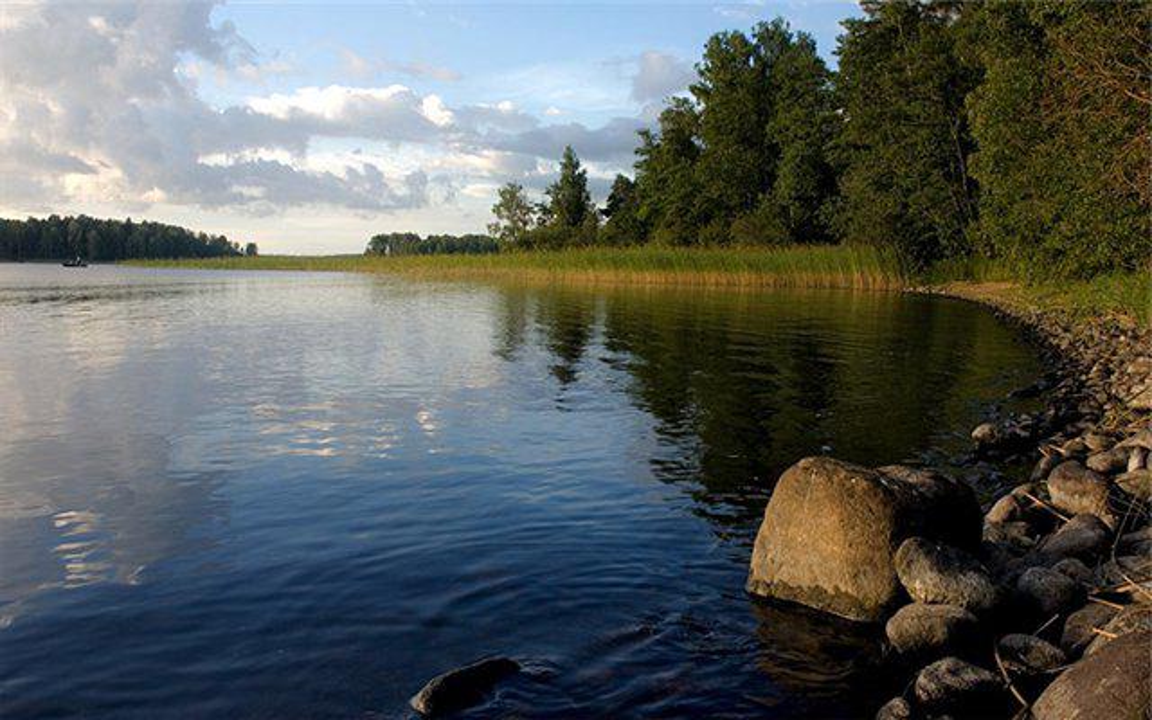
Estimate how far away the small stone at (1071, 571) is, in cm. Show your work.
Edges: (1054, 563), (1092, 583)
Physical span ≈ 38.1 cm
Span in pixels = sqrt((1092 - 1054)^2 + (583 - 563)^2) = 43 px
Focal length ≈ 860 px
Distance from the camera = focal length * physical span / span in pixels = 860 * 38.1 / 43 = 762.0 cm
